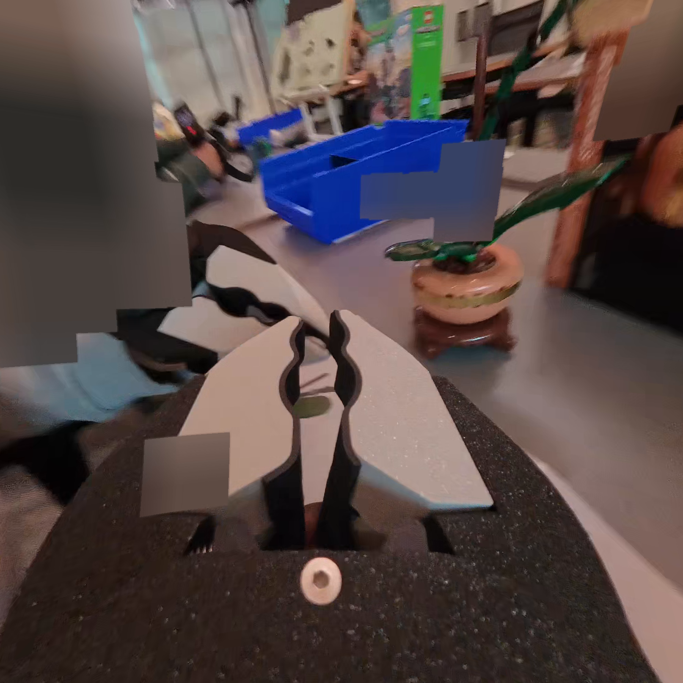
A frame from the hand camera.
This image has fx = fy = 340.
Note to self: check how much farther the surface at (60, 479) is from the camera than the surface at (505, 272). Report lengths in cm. 12.6
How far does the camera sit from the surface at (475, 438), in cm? 7.8
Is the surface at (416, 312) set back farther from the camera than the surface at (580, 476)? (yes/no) yes
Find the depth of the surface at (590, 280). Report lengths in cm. 31.6
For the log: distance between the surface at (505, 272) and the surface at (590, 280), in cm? 12.0
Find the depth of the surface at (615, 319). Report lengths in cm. 30.0
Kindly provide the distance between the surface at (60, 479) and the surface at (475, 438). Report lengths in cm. 49.0
